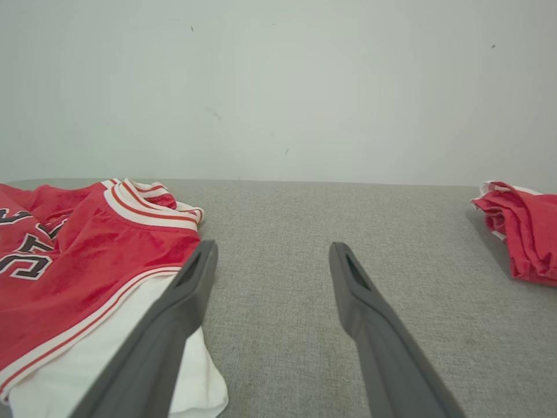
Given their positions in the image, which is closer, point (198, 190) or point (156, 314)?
point (156, 314)

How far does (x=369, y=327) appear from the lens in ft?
0.248

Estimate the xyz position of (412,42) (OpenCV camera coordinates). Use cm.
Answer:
(24.9, -30.9, 52.7)

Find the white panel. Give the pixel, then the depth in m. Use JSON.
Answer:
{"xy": [78, 362], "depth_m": 0.182}

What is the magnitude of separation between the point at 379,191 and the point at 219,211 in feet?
0.732

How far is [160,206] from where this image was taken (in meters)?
0.288

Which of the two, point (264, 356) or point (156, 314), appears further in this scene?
point (264, 356)

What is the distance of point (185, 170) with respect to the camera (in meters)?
0.709

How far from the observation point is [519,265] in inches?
9.17

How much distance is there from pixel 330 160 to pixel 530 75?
0.408 m

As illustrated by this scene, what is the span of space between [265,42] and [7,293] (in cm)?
55.1

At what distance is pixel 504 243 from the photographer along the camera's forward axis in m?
0.288

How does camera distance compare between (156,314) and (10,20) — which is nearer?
(156,314)

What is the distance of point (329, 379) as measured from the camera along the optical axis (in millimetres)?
177

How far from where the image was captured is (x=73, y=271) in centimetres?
23.4

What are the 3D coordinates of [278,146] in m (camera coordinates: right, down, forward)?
(0.000, -0.142, 0.651)

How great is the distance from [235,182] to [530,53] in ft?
1.931

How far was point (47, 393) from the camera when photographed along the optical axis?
166 millimetres
